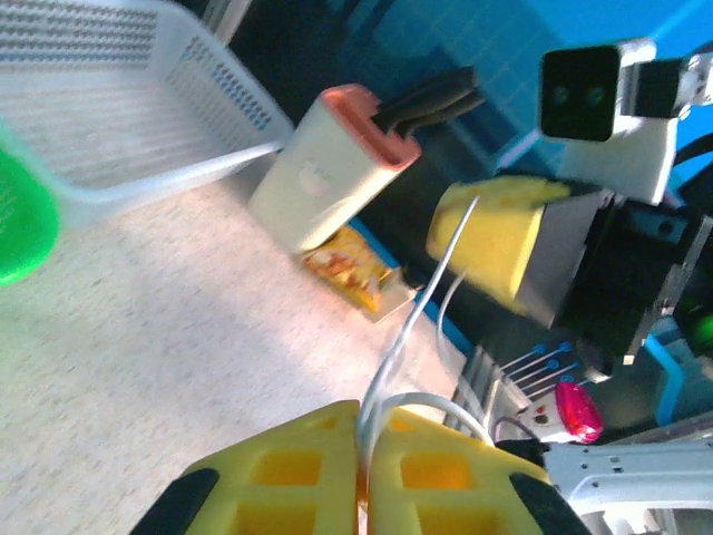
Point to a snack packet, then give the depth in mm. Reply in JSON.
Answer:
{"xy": [357, 279], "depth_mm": 612}

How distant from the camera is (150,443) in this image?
37.6cm

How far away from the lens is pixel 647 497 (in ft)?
1.307

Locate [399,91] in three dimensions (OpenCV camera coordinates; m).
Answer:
(0.067, -0.274, 0.677)

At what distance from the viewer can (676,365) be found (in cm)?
66.5

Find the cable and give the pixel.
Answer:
(372, 407)

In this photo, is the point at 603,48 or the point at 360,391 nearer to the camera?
the point at 603,48

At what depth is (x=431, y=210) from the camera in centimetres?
73.4

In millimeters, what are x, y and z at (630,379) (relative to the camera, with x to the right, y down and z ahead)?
(449, 185, 704)

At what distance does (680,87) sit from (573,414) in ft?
1.946

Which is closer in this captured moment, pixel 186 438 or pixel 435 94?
pixel 186 438

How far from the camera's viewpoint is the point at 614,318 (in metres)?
0.182

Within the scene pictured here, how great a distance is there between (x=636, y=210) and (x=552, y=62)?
78mm

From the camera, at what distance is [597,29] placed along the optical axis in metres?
0.539

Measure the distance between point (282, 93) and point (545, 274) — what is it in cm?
70.4

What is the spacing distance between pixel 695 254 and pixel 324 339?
0.448 meters

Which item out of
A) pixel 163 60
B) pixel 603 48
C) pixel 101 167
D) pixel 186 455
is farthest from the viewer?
pixel 163 60

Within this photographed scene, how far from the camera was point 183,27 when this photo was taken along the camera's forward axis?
604mm

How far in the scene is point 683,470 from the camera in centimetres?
39.6
